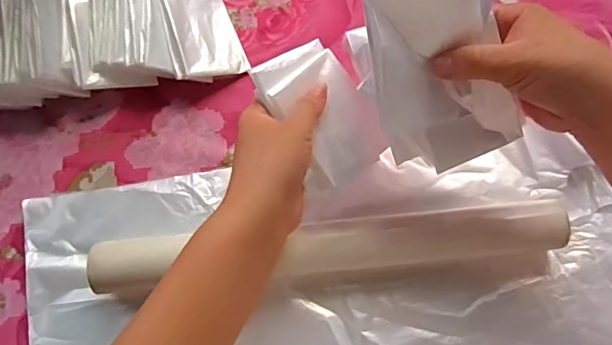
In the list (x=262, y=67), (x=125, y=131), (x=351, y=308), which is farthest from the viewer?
(x=125, y=131)

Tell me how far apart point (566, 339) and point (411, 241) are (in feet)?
0.471

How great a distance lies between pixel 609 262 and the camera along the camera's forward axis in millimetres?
379

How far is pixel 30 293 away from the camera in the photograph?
0.372 metres

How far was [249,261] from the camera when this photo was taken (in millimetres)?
280

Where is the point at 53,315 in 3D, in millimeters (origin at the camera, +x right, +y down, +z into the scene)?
(-196, 110, 367)

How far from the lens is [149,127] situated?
423 mm

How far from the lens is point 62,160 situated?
0.413m

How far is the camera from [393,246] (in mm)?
357

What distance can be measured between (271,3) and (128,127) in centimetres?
17.9

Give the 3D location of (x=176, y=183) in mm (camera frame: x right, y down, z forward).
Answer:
(-109, 9, 398)

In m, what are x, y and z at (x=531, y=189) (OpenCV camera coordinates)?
(0.191, 0.014, 0.403)

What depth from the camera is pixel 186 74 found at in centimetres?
41.1

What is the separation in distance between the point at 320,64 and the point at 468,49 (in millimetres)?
108

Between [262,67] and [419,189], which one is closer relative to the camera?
[262,67]

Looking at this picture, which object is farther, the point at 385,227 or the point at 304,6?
the point at 304,6

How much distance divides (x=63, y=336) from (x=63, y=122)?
0.182 meters

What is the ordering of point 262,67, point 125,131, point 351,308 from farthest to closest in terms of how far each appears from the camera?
point 125,131 → point 351,308 → point 262,67

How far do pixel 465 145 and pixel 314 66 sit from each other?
0.119m

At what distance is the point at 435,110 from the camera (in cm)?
30.6

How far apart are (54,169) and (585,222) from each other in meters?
0.449

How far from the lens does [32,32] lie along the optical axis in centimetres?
39.2

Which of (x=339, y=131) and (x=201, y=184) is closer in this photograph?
(x=339, y=131)
